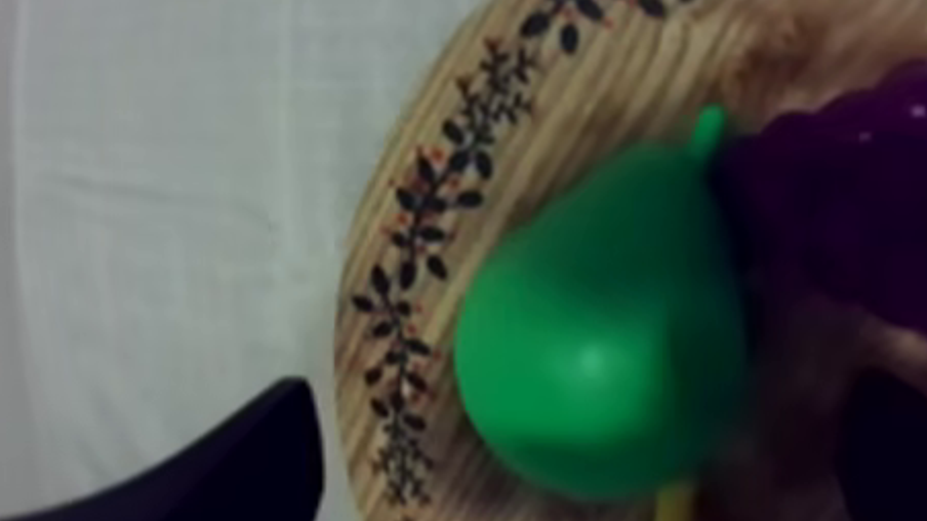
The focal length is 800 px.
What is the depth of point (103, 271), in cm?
31.7
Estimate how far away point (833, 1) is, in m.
0.183
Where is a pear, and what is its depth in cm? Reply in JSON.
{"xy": [595, 345], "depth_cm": 16.4}
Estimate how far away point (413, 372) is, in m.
0.244
